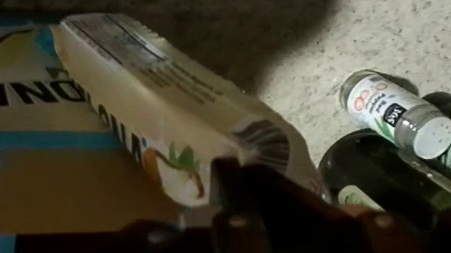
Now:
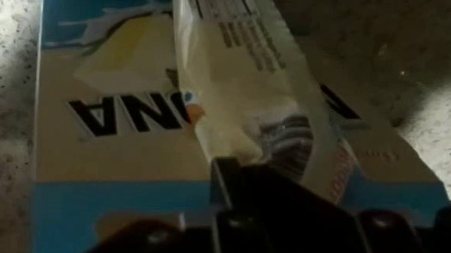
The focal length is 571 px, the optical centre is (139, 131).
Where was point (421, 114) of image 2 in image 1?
hidden
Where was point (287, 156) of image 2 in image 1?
moved
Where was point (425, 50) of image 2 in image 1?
[252, 78]
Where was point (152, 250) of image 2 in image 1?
on the gripper
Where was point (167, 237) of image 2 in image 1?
on the gripper
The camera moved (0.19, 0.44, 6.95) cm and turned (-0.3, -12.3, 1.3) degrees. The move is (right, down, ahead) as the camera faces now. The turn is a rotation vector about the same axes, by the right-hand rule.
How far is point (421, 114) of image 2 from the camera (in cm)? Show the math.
In image 1: hidden, so can't triangulate
Estimated depth ~ 43.8 cm
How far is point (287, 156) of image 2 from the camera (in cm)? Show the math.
In image 1: it moved, so can't triangulate
Estimated depth ~ 17.7 cm
